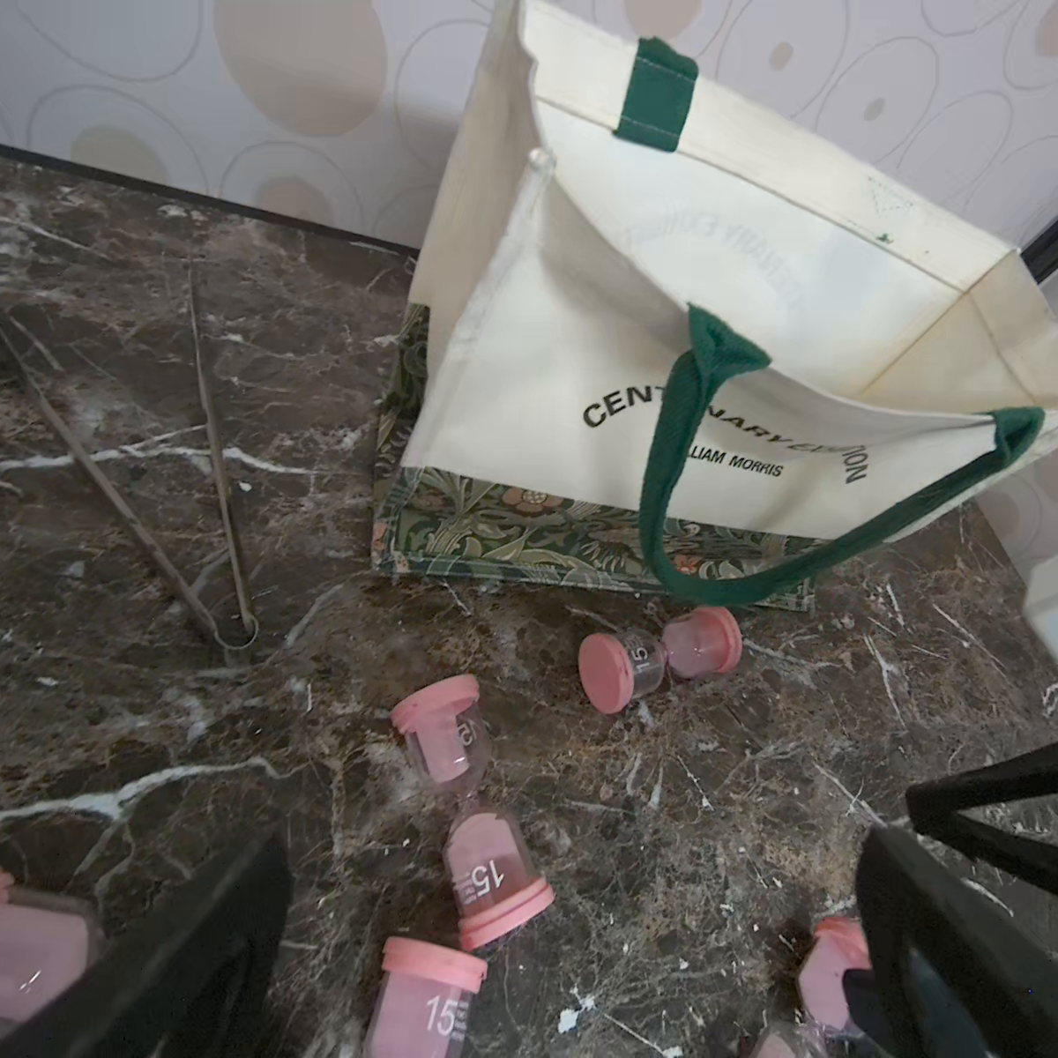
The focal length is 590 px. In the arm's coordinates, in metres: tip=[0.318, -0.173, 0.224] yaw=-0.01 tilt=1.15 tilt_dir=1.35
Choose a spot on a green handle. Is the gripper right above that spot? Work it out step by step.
Green handle: pixel (722, 354)
Spot straight below the gripper: (359, 942)
Gap right in the picture ≈ 0.055 m
Gap up in the picture ≈ 0.145 m
Picture right, in the arm's axes = (cos(yaw), sin(yaw)) = (cos(-0.01), sin(-0.01)) = (1.000, -0.010)
Picture up, in the arm's axes = (-sin(yaw), cos(yaw)) = (0.010, 1.000)
Move = gap right × picture right + gap up × picture up = 0.055 × (1.000, -0.010) + 0.145 × (0.010, 1.000) = (0.056, 0.144) m
Goal = tip + move = (0.318, -0.173) + (0.056, 0.144) = (0.374, -0.029) m
Length of the move = √(0.056² + 0.144²) = 0.155 m
Lined up (within 0.02 m)? 0.155 ≥ 0.02, so no
